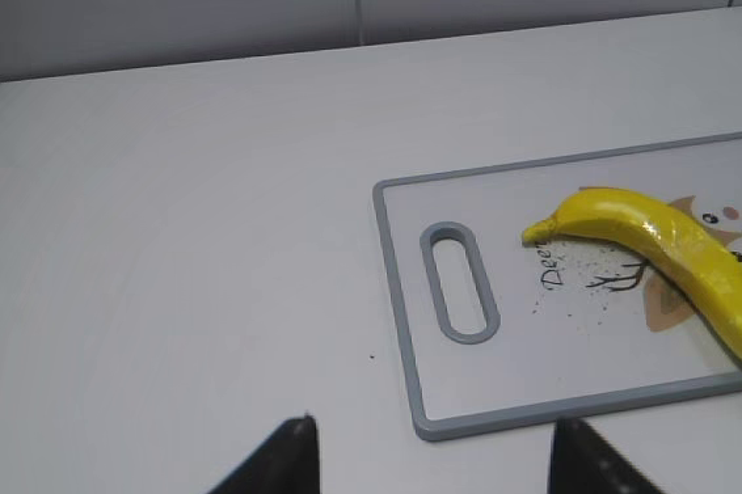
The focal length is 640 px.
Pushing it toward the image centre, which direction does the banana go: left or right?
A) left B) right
A) left
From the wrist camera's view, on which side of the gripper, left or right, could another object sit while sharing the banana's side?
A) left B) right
B) right
